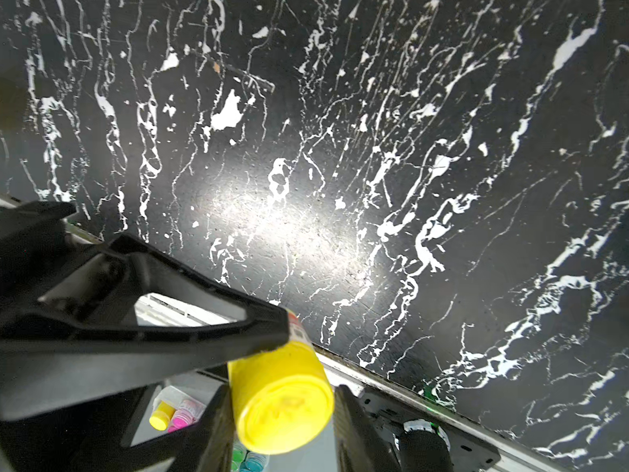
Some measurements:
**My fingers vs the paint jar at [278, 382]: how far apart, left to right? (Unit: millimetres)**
Centering the tool tip on the paint jar at [278, 382] calls for a sideways translation of 3 mm left.

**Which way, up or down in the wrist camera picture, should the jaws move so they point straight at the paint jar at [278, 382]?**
For the jaws to point directly at the paint jar at [278, 382], the camera frame direction is up.

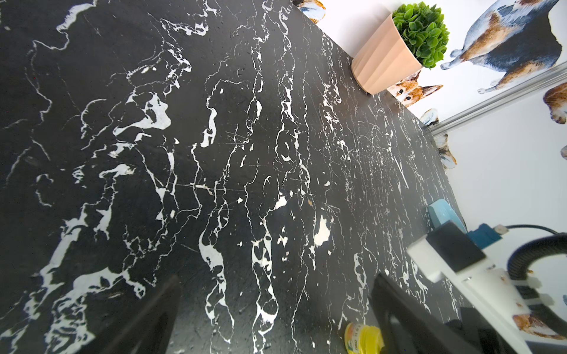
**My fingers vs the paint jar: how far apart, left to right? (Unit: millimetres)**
Centering the tool tip on the paint jar calls for a sideways translation of 96 mm right.

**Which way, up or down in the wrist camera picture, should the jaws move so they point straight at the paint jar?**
For the jaws to point directly at the paint jar, the camera frame direction is down.

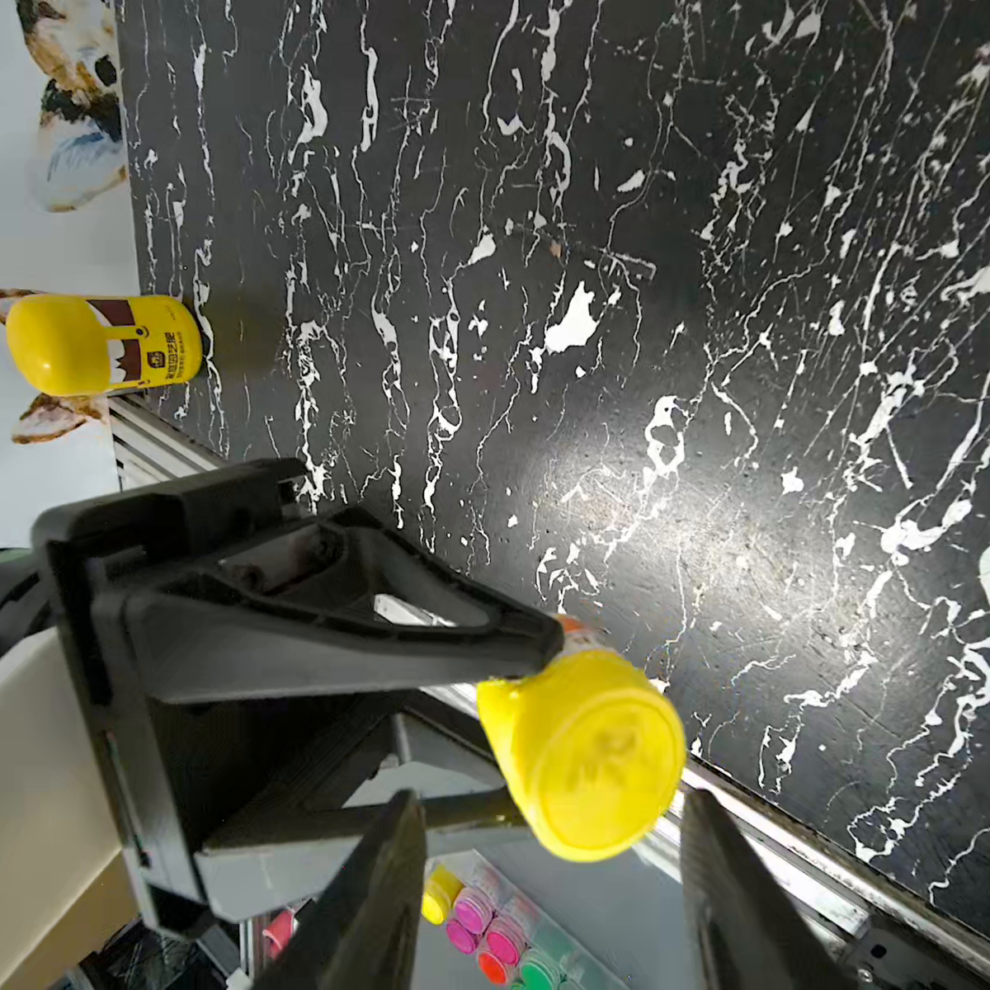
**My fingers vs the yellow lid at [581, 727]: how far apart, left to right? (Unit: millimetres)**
Centering the tool tip on the yellow lid at [581, 727] calls for a sideways translation of 4 mm right.

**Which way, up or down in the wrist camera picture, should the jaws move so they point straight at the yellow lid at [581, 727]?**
For the jaws to point directly at the yellow lid at [581, 727], the camera frame direction is up.

